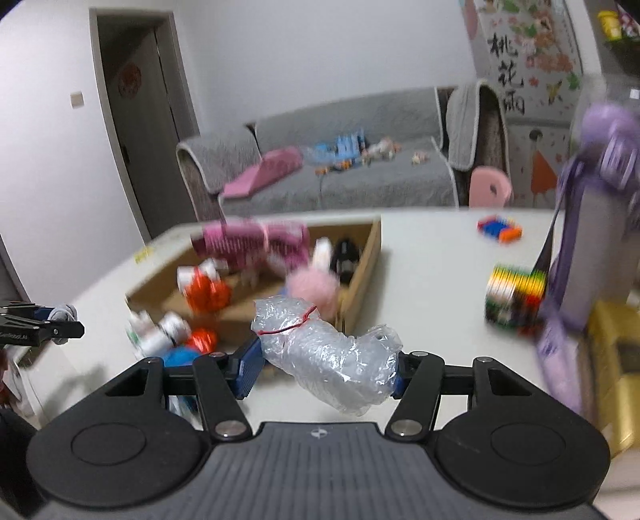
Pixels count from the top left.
the spot at pixel column 512, row 390 distance from viewpoint - 7.1 centimeters
the spot at pixel column 184, row 148 z distance from camera - 135.4 centimeters
distance from camera to the spot at pixel column 555, row 337 - 19.0 centimeters
the spot at pixel column 469, row 384 depth estimate - 8.3 centimeters
excess range of the spot at pixel column 519, row 195 relative to the spot at pixel column 159, row 257 - 46.3 centimeters
depth at the spot at pixel column 420, row 395 - 7.1 centimeters
spatial distance the spot at pixel column 519, row 195 to the spot at pixel column 420, row 395 - 141.2 centimeters
distance the spot at pixel column 512, row 390 to the spot at pixel column 469, row 384 - 1.5 centimeters
